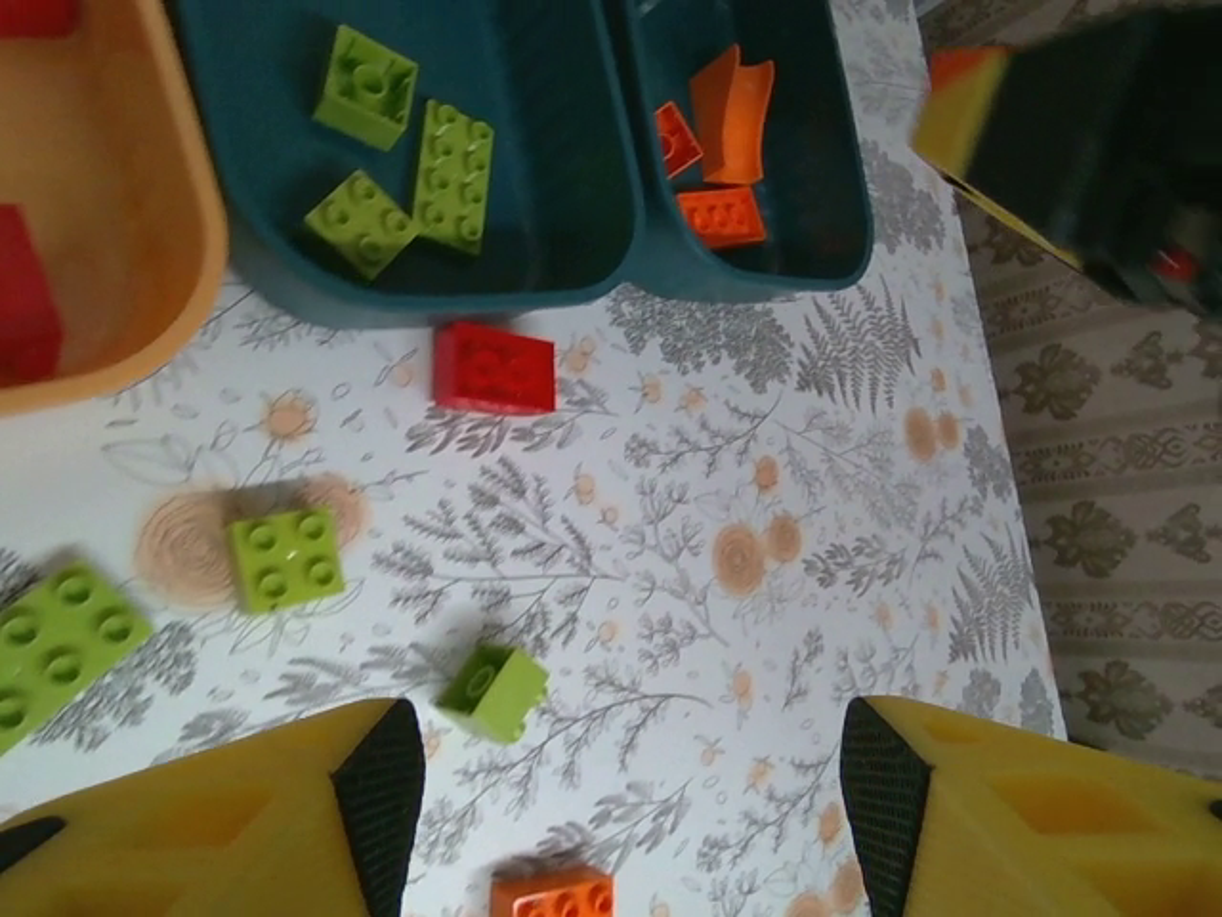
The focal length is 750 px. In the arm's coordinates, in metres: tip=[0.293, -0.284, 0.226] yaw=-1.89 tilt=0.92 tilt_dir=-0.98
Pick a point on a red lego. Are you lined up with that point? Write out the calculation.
Red lego: at (489, 371)
Spot straight below the gripper: (247, 672)
Gap right in the image ~ 0.076 m
Gap up in the image ~ 0.117 m
Image right, in the arm's axes = (cos(yaw), sin(yaw)) = (cos(-1.89), sin(-1.89)) = (-0.314, -0.949)
Image up, in the arm's axes = (-sin(yaw), cos(yaw)) = (0.949, -0.314)
Move = gap right * image right + gap up * image up = 0.076 * (-0.314, -0.949) + 0.117 * (0.949, -0.314) = (0.087, -0.109) m
Goal = tip + move = (0.293, -0.284) + (0.087, -0.109) = (0.380, -0.393) m
Length of the move = sqrt(0.087**2 + (-0.109)**2) = 0.139 m
Lined up (within 0.02 m)? 0.139 >= 0.02, so no
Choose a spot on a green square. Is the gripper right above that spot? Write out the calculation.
Green square: at (287, 554)
Spot straight below the gripper: (247, 672)
Gap right in the image ~ 0.005 m
Gap up in the image ~ 0.039 m
Image right, in the arm's axes = (cos(yaw), sin(yaw)) = (cos(-1.89), sin(-1.89)) = (-0.314, -0.949)
Image up, in the arm's axes = (-sin(yaw), cos(yaw)) = (0.949, -0.314)
Move = gap right * image right + gap up * image up = 0.005 * (-0.314, -0.949) + 0.039 * (0.949, -0.314) = (0.035, -0.017) m
Goal = tip + move = (0.293, -0.284) + (0.035, -0.017) = (0.328, -0.301) m
Length of the move = sqrt(0.035**2 + (-0.017)**2) = 0.039 m
Lined up (within 0.02 m)? 0.039 >= 0.02, so no
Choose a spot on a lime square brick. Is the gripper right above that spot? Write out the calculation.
Lime square brick: at (371, 81)
Spot straight below the gripper: (247, 672)
Gap right in the image ~ 0.018 m
Gap up in the image ~ 0.226 m
Image right, in the arm's axes = (cos(yaw), sin(yaw)) = (cos(-1.89), sin(-1.89)) = (-0.314, -0.949)
Image up, in the arm's axes = (-sin(yaw), cos(yaw)) = (0.949, -0.314)
Move = gap right * image right + gap up * image up = 0.018 * (-0.314, -0.949) + 0.226 * (0.949, -0.314) = (0.209, -0.088) m
Goal = tip + move = (0.293, -0.284) + (0.209, -0.088) = (0.502, -0.372) m
Length of the move = sqrt(0.209**2 + (-0.088)**2) = 0.227 m
Lined up (within 0.02 m)? 0.227 >= 0.02, so no
